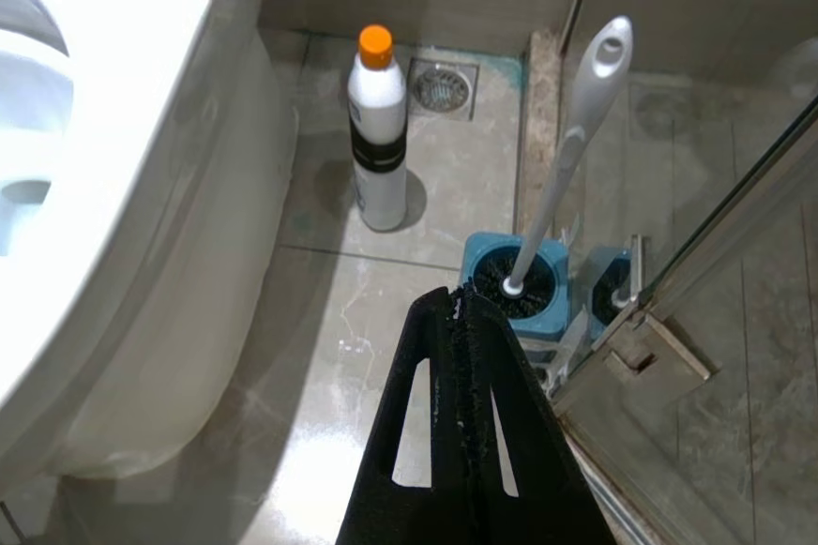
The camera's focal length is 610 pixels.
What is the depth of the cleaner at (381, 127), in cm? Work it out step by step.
Actual size: about 5.8 cm
Edge pixels: (351, 128), (406, 127)
Size in pixels = sqrt((406 - 351)^2 + (128 - 127)^2) = 55 px
Depth = focal length * actual size / size in pixels = 610 * 5.8 / 55 = 64.3 cm
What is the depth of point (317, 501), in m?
0.69
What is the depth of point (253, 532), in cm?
68.0
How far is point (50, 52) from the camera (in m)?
0.47
